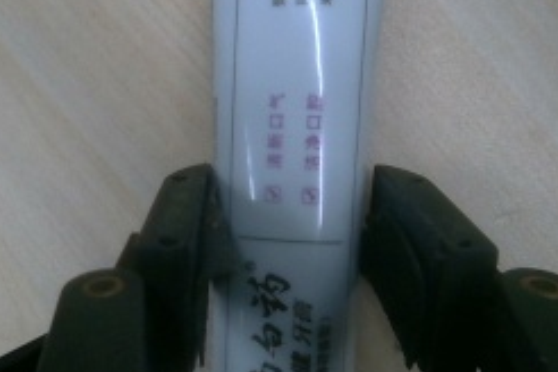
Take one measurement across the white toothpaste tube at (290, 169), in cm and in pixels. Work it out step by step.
Real size ≈ 2.5 cm
Endpoints: (217, 169), (367, 170)
Size in the image = sqrt((367 - 217)^2 + (170 - 169)^2) = 150 px
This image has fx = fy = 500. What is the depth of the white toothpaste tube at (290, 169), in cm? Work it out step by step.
Distance = focal length * real size / size in the image = 500 * 2.5 / 150 = 8.3 cm
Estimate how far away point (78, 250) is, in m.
0.123
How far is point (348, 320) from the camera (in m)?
0.085
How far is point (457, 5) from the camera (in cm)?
11.0
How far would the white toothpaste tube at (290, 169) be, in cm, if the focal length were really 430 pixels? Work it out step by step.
Distance = focal length * real size / size in the image = 430 * 2.5 / 150 = 7.2 cm
